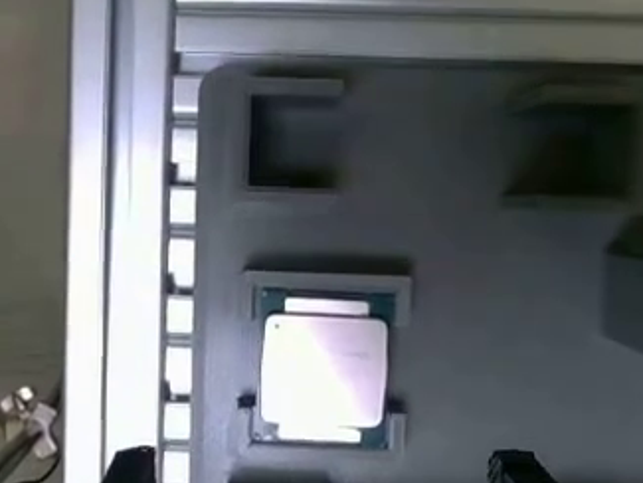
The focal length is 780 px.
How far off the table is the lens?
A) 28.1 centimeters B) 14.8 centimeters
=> A
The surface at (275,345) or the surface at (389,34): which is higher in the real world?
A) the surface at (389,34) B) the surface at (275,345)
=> B
